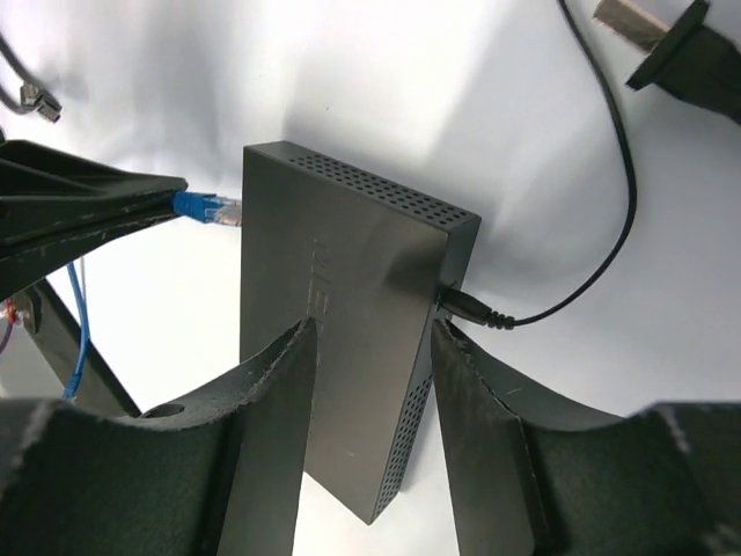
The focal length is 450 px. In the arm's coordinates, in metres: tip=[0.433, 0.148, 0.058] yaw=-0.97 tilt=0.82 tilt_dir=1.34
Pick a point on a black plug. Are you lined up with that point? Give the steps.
Black plug: pixel (692, 63)
Where the gripper would land if lowered vertically: (394, 319)
Offset right in the picture: about 0.075 m
Offset up in the picture: about 0.077 m
Picture right, in the arm's axes = (cos(yaw), sin(yaw)) = (cos(-0.97), sin(-0.97)) = (0.565, -0.825)
Picture up, in the arm's axes = (-sin(yaw), cos(yaw)) = (0.825, 0.565)
Move = offset right * picture right + offset up * picture up = 0.075 * (0.565, -0.825) + 0.077 * (0.825, 0.565) = (0.106, -0.018) m
Target = tip + move = (0.433, 0.148) + (0.106, -0.018) = (0.539, 0.130) m
Length of the move = sqrt(0.106^2 + (-0.018)^2) = 0.108 m
Lined up (within 0.02 m)? 0.108 >= 0.02, so no
